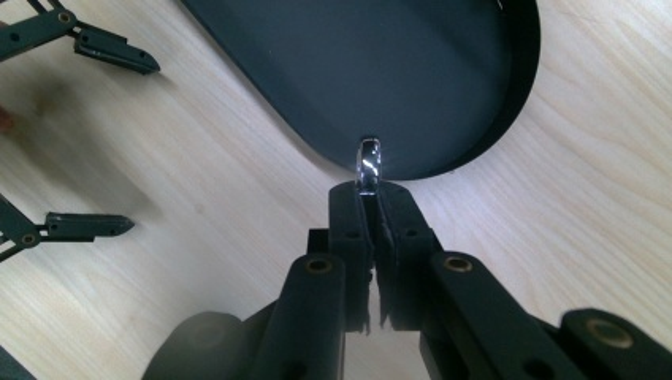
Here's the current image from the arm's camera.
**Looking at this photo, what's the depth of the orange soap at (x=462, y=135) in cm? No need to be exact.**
not in the image

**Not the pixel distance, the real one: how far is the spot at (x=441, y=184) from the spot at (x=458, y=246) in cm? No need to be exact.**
~4 cm

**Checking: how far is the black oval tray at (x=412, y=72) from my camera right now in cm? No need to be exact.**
~22 cm

